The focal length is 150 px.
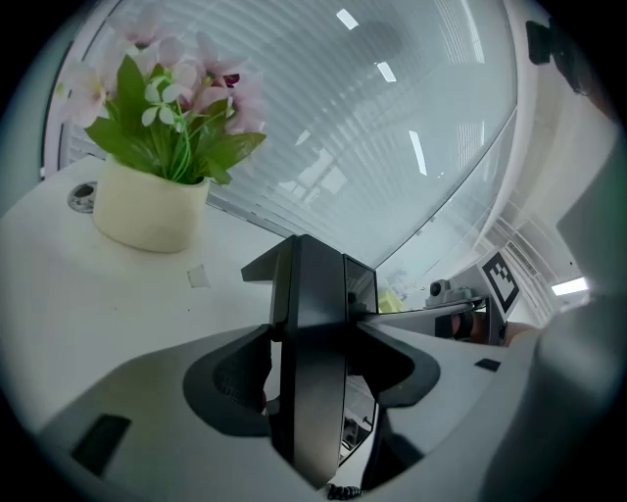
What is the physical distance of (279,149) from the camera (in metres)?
0.250

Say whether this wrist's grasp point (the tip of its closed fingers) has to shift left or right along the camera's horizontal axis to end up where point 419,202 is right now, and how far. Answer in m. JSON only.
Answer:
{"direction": "right", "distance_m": 0.426}

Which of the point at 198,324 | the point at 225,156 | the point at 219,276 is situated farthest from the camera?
the point at 219,276

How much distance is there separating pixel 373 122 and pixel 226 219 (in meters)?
0.393

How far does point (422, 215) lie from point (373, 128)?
48.8cm

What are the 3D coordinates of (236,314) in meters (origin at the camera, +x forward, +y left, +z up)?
(0.193, 0.112, -0.090)

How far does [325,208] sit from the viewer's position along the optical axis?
0.394 meters

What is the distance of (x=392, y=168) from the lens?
0.363 meters

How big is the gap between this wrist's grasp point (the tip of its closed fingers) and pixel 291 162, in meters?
0.297

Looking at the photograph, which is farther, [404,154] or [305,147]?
[404,154]

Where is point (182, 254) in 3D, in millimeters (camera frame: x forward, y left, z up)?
(171, 187, -2)

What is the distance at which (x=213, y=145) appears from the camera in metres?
0.109

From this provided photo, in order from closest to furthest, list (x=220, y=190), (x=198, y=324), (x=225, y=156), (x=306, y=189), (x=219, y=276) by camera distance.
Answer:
(x=225, y=156), (x=198, y=324), (x=219, y=276), (x=220, y=190), (x=306, y=189)

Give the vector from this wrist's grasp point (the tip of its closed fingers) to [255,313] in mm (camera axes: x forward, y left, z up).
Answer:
(107, 101, -43)

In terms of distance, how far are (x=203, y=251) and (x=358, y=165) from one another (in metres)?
0.381

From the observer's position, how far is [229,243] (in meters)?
0.260

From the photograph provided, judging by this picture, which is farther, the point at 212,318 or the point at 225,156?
the point at 212,318

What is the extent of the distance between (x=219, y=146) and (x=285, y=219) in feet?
0.859

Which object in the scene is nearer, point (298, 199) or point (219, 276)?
point (219, 276)

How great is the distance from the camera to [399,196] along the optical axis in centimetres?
45.4

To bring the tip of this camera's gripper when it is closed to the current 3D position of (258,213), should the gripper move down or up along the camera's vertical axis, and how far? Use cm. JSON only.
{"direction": "up", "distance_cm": 14.7}

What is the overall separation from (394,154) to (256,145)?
0.380 meters

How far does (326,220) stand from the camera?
1.398 ft

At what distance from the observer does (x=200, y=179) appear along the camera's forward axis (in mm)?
128

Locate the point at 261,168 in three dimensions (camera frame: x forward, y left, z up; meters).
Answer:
(0.263, 0.105, 0.169)

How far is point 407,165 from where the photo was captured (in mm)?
370

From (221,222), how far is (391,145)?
17.68 inches
